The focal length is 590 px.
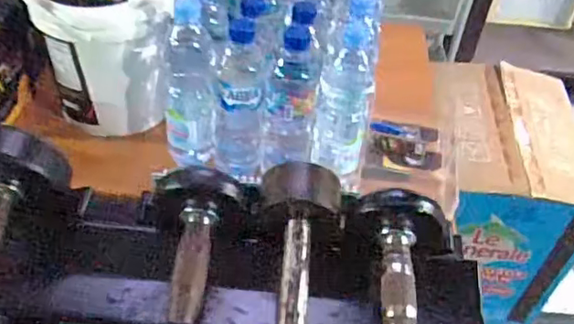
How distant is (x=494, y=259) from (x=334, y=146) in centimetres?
45.4

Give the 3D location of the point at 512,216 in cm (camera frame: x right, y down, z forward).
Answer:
(38.0, 9.2, 99.4)

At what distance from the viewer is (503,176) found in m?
0.950

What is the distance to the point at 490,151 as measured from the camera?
99.5 cm

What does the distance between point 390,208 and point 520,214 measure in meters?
0.457

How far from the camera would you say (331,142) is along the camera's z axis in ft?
2.533

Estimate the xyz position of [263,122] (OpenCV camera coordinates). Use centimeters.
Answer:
(-3.1, -5.2, 77.5)

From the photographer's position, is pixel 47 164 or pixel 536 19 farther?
pixel 536 19

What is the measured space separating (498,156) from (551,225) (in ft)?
0.488

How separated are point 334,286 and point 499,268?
579 millimetres

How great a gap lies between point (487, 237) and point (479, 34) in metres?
1.886

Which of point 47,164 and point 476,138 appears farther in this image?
point 476,138

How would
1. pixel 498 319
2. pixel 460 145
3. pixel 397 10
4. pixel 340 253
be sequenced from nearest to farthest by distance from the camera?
1. pixel 340 253
2. pixel 460 145
3. pixel 498 319
4. pixel 397 10

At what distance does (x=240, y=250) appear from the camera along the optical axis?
63.9 centimetres

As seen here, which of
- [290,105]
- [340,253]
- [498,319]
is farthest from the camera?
[498,319]

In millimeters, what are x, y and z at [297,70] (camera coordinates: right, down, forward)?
(13, -113, 732)

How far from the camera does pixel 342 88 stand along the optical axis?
28.92 inches

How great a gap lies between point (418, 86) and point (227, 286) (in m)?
0.793

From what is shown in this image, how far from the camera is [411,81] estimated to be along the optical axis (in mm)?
1288

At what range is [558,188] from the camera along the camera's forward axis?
959mm

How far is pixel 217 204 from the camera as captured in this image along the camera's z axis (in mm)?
633

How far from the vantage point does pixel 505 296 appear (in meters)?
1.121

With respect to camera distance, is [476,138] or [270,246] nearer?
[270,246]
